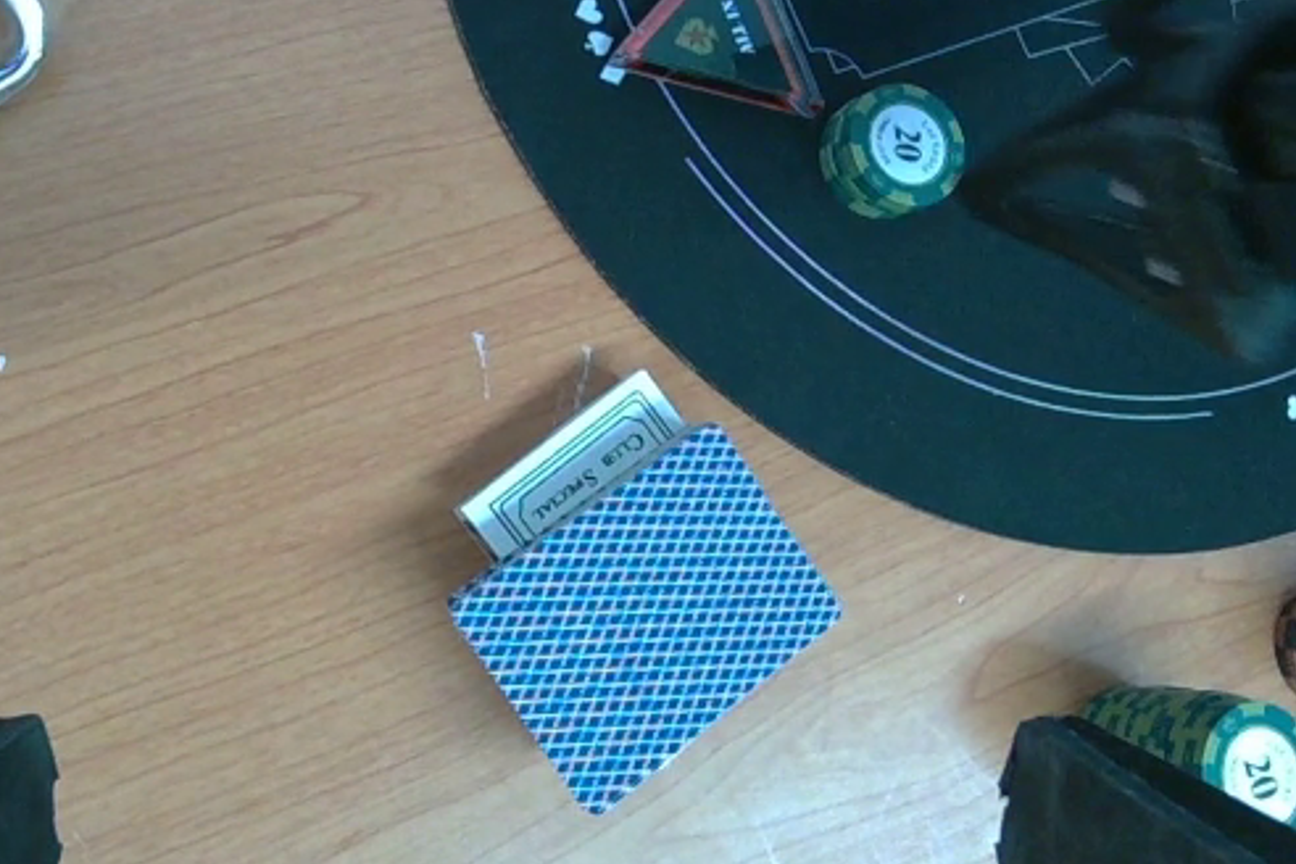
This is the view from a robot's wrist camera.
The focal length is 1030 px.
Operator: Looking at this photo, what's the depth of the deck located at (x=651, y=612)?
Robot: That's 0.260 m.
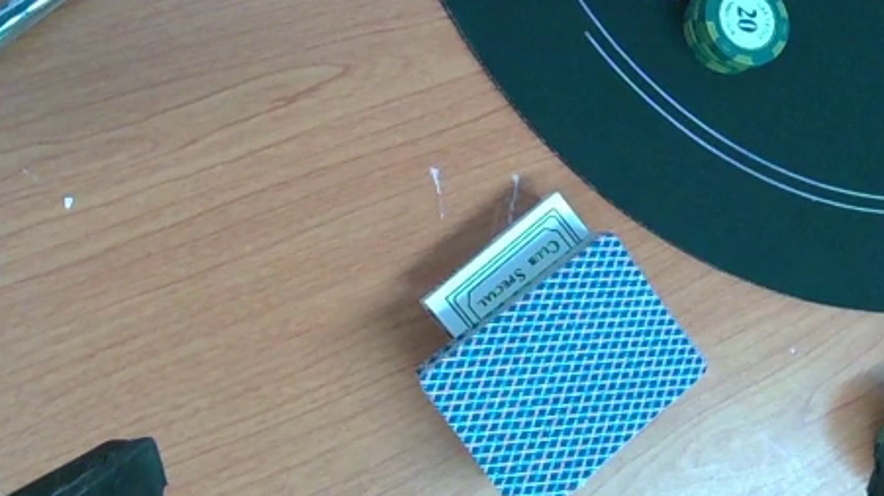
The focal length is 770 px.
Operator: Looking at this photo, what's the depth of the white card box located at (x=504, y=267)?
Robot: That's 0.280 m.
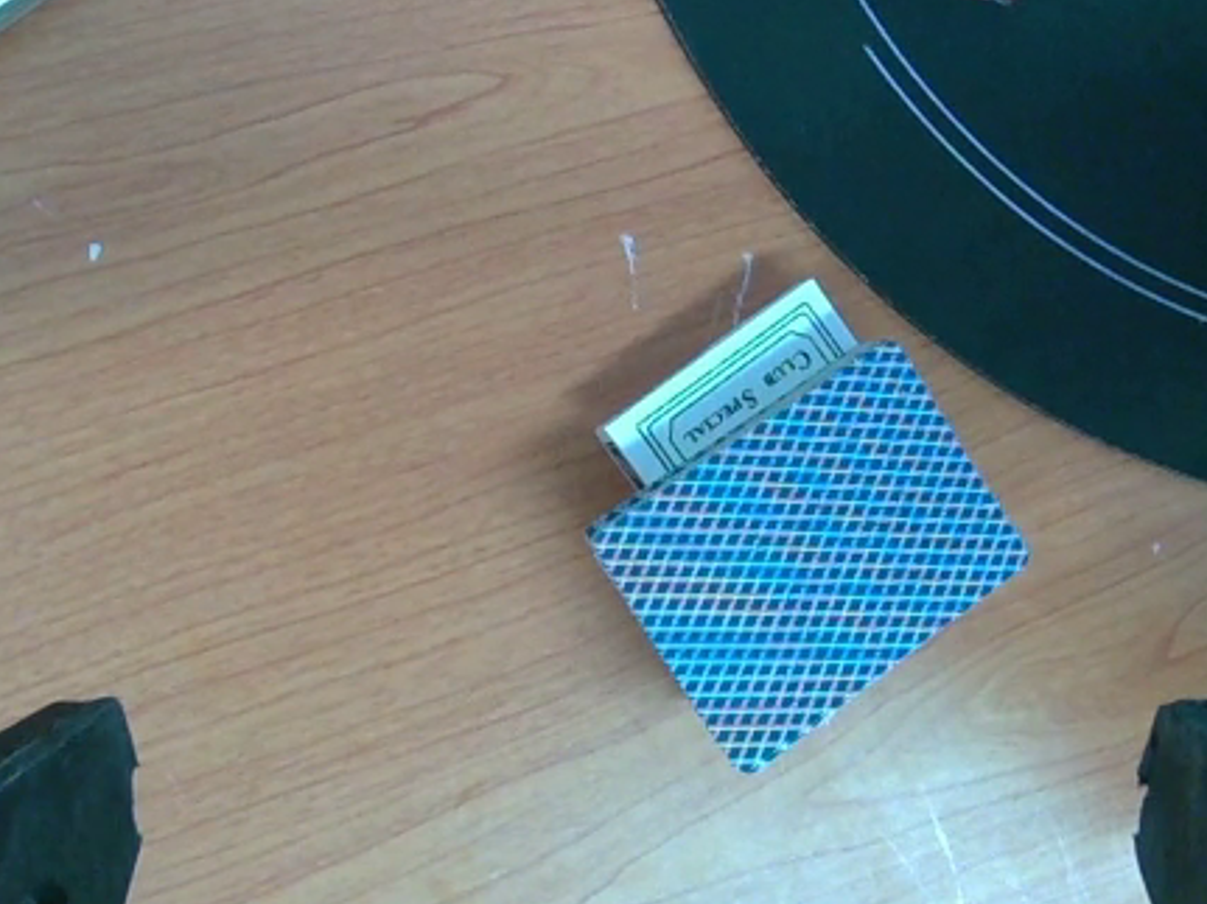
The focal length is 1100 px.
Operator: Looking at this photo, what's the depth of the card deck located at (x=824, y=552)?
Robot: That's 0.246 m.
